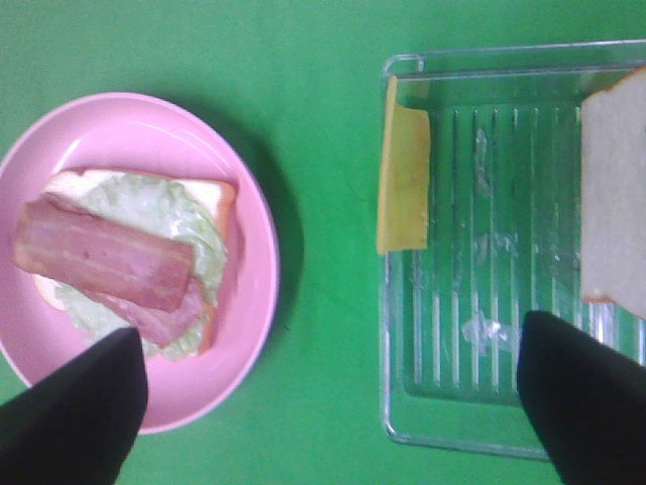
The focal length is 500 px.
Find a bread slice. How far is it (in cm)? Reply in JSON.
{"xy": [613, 113], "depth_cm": 23.9}
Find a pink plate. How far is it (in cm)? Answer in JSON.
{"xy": [113, 130], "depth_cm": 33.7}
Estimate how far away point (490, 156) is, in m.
0.298
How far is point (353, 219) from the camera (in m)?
0.315
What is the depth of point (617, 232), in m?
0.233
